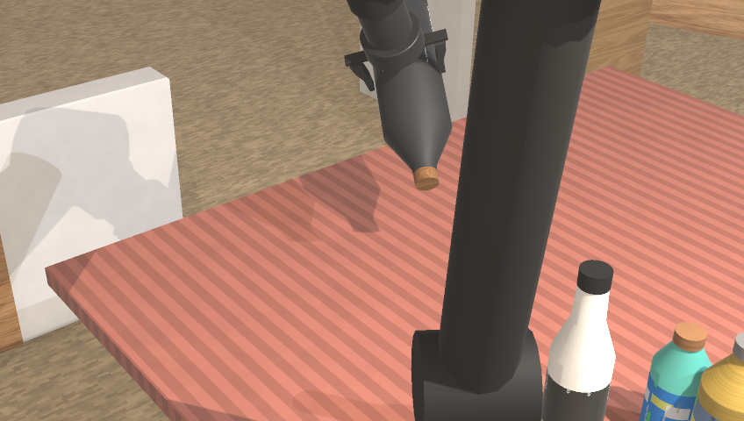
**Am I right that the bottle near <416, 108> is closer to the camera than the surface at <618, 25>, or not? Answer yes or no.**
yes

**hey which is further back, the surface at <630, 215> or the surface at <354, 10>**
That would be the surface at <630, 215>.

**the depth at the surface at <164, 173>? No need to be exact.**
I'd estimate 7ft.

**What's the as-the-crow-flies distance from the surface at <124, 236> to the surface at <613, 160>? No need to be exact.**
Around 4ft.

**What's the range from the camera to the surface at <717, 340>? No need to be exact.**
Around 4ft.

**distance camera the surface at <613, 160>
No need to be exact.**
I'd say 5ft.

